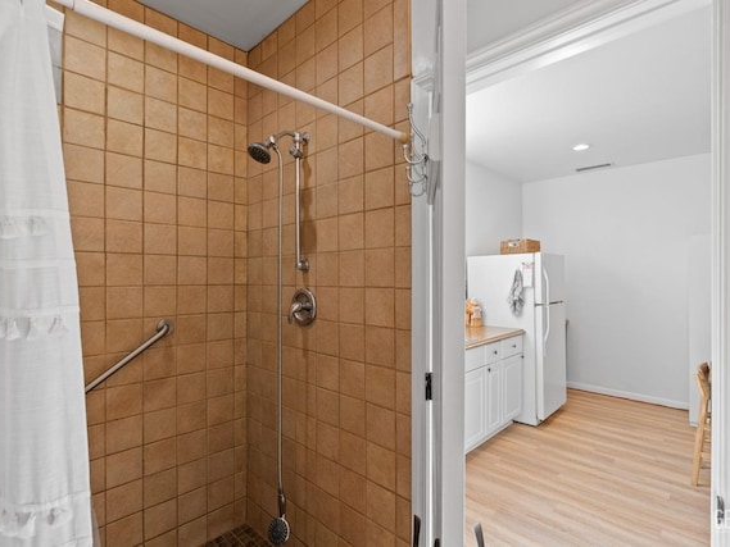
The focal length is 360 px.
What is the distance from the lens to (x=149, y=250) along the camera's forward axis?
150cm

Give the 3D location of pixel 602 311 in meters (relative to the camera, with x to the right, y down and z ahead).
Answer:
(2.84, 0.46, 4.45)

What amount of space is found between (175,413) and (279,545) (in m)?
0.72

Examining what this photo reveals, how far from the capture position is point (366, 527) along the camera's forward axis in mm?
1249

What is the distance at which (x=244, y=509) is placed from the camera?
1.75 m

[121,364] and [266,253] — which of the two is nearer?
[121,364]

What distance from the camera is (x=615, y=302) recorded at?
436 centimetres

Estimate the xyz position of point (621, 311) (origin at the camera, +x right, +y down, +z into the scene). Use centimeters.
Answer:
(298, 45, 432)

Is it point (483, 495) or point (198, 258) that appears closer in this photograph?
point (198, 258)

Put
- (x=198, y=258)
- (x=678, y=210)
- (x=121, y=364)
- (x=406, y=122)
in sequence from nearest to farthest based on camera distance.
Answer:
(x=406, y=122)
(x=121, y=364)
(x=198, y=258)
(x=678, y=210)

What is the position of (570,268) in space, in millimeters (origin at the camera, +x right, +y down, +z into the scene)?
(2593, -64, 4683)

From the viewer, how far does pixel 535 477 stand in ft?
8.21

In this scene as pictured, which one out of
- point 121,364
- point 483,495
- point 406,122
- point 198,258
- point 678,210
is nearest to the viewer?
point 406,122

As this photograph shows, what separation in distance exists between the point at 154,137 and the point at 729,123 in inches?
73.2

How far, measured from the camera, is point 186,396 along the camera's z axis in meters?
1.60

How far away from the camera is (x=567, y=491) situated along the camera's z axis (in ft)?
7.69

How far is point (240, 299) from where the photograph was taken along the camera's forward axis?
5.86 feet

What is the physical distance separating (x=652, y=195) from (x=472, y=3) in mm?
3926

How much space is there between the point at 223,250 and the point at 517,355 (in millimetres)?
2781

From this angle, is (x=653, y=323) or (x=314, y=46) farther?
(x=653, y=323)

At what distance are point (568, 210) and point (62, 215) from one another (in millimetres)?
5176

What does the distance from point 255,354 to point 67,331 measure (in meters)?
1.32

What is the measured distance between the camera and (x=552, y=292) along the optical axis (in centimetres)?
361
